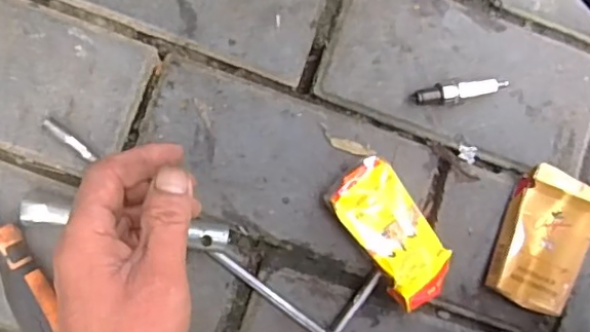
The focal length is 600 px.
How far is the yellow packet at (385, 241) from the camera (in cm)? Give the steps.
Edges: (347, 173), (437, 296)
Physical span ≈ 11.8 cm
Span in pixels = √((437 - 347)² + (296 - 173)²) = 152 px
Distance = focal length × physical span / span in pixels = 600 × 11.8 / 152 = 46.6 cm
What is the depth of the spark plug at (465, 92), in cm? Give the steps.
Edges: (410, 96), (506, 88)
Physical span ≈ 7.8 cm
Span in pixels = √((506 - 410)² + (96 - 88)²) = 96 px
Distance = focal length × physical span / span in pixels = 600 × 7.8 / 96 = 48.8 cm
